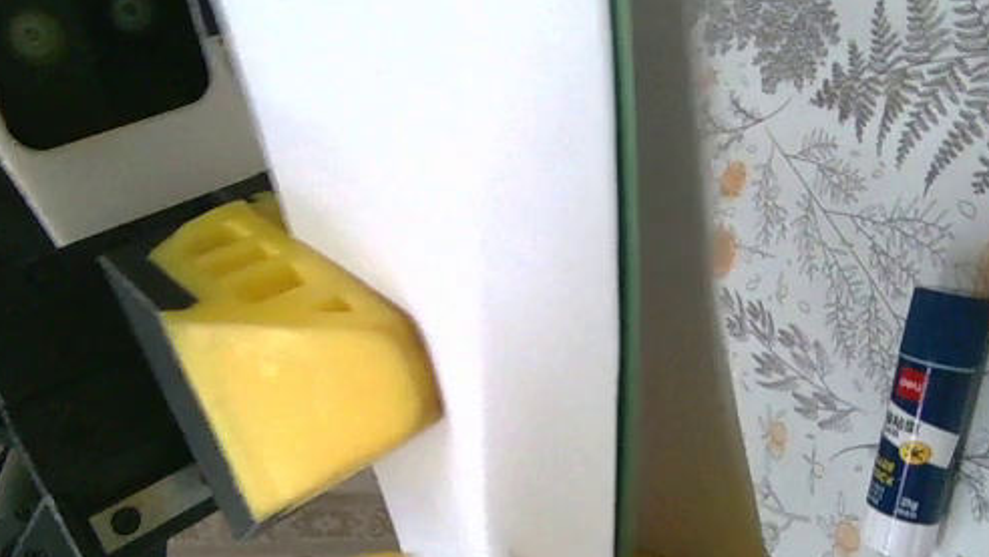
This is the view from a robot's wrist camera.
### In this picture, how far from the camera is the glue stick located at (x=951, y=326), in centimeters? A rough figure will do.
27cm

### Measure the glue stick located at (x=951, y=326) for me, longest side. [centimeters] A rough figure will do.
10cm

